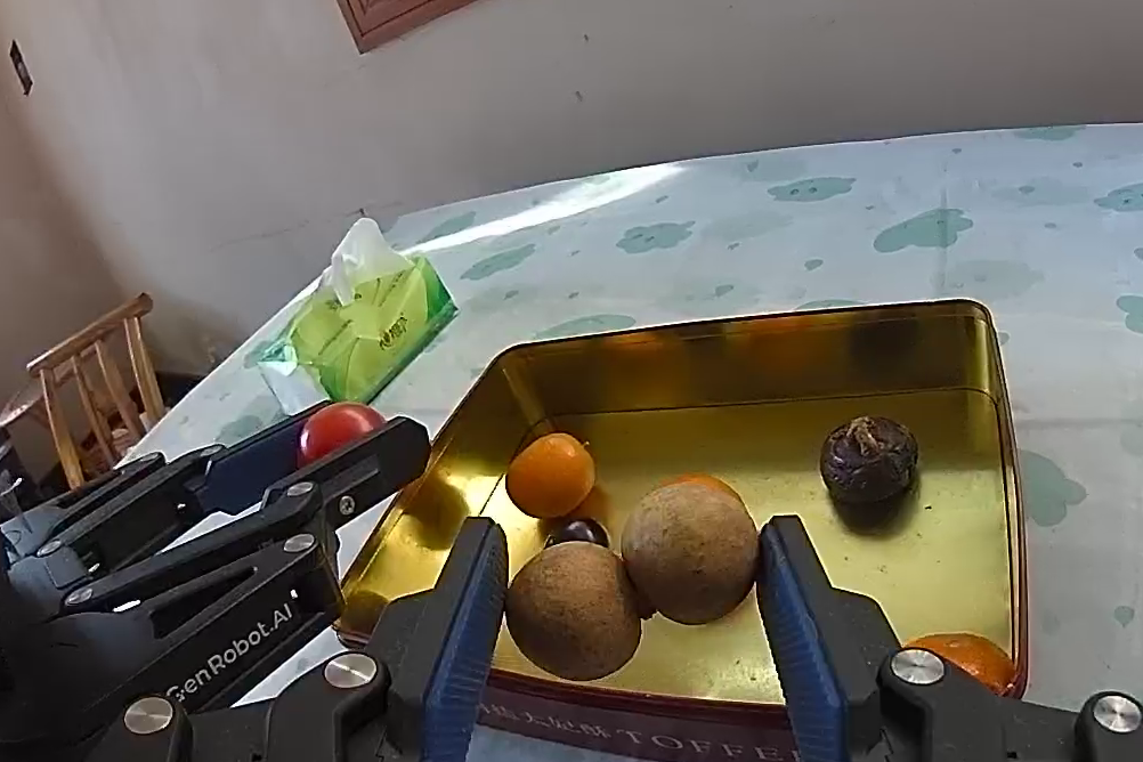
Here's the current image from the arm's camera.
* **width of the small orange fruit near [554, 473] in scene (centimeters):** 4
